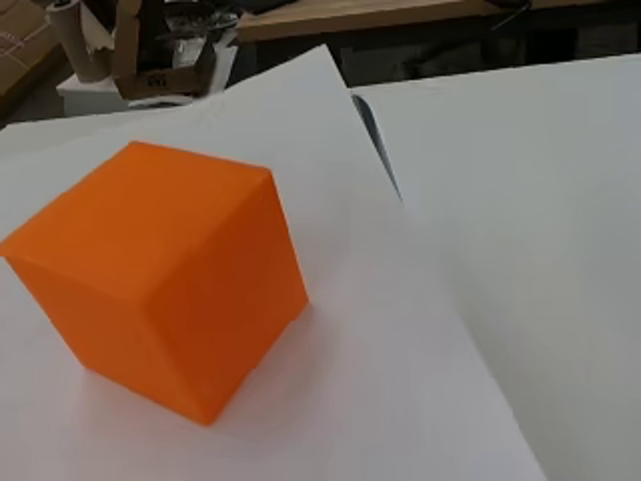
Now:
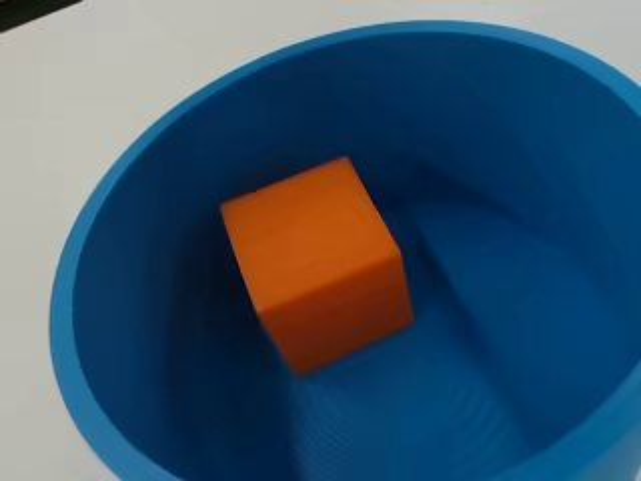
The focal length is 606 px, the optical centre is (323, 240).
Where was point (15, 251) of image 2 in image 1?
[609, 261]
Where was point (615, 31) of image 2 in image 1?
out of view
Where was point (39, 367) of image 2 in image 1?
out of view
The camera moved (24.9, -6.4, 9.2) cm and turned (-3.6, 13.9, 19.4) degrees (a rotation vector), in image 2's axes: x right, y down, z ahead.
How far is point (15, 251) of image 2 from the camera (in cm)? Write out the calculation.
Same point in image 1: (609, 261)
Lens distortion: small
Without the rotation = (609, 261) rotated by (3.6, -13.9, -19.4) degrees = (434, 158)
Shift in x = 434 - 15 = 419 px
Pixels from centre = 434 - 323 = 111 px
Depth = (focal length × move right - pixels from centre × move ahead) / shift = (606 × 24.9 - 111 × 9.2) / 419 = (15089.4 - 1021.2) / 419 = 14068.2 / 419 = 33.6 cm
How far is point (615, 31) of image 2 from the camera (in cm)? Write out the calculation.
Same point in image 1: out of view, so can't triangulate
Depth ≈ 33.9 cm
